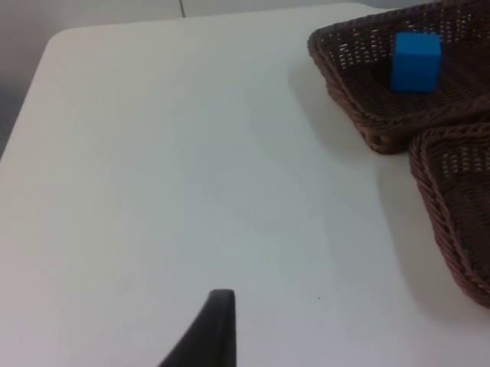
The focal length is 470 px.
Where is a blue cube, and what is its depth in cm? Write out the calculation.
Location: (417, 50)
Edge pixels: (414, 92), (417, 32)
Size in the image = sqrt((417 - 414)**2 + (92 - 32)**2) = 60 px
Physical size ~ 6.8 cm
Depth = focal length * physical size / size in the image = 470 * 6.8 / 60 = 53.3 cm
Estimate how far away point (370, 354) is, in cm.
38.9
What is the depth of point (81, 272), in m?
0.460
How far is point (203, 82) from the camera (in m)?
0.637
